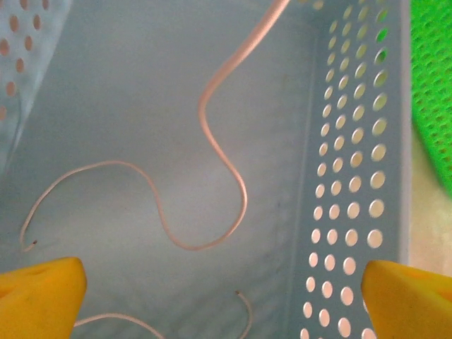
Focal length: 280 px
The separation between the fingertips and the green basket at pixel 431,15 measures 0.229 m.
